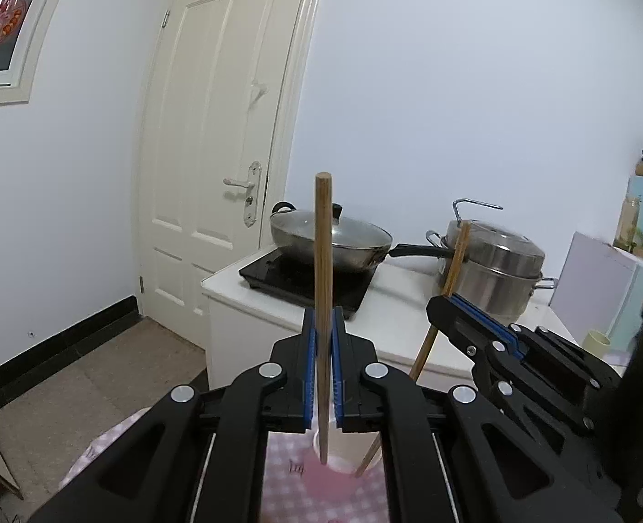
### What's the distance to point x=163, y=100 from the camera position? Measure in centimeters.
105.0 cm.

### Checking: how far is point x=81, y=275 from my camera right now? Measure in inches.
43.5 in.

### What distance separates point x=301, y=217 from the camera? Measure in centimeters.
75.4 cm.

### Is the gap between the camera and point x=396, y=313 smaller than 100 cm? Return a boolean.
True

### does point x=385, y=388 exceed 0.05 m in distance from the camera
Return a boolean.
True

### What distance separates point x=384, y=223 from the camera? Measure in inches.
36.0 in.

